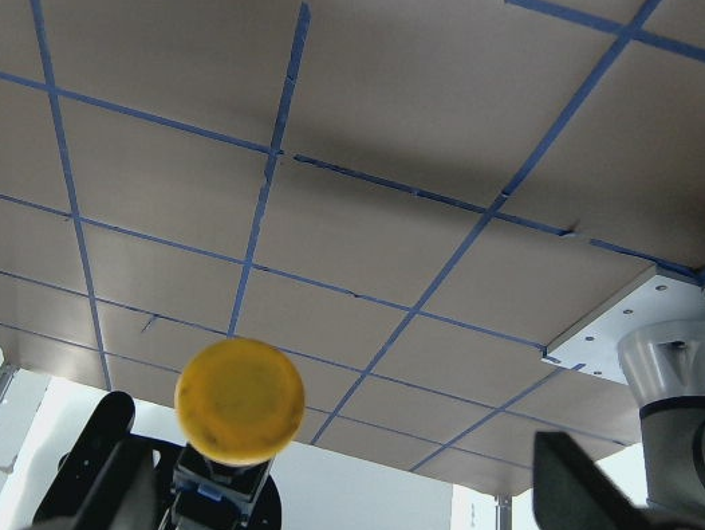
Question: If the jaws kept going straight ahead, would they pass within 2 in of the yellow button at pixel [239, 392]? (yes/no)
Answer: Yes

